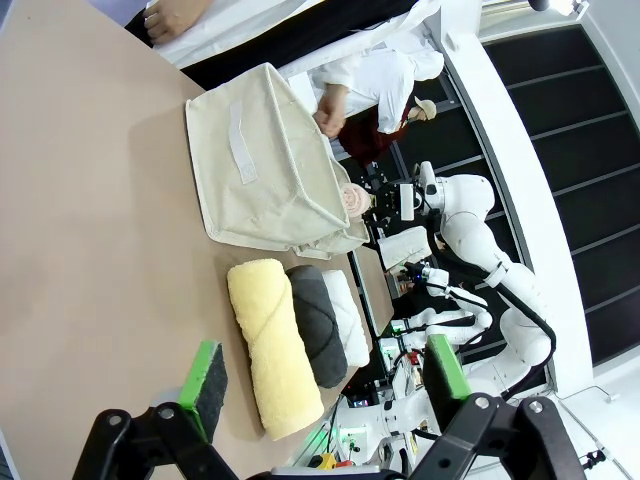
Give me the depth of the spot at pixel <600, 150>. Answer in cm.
340.6 cm.
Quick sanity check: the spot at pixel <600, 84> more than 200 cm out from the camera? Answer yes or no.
Yes.
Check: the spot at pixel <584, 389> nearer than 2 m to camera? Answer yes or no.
No.
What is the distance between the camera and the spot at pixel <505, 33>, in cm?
363.2 cm.
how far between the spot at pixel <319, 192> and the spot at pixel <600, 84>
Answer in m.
4.901 m.
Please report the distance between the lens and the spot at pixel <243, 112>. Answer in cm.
44.5 cm.
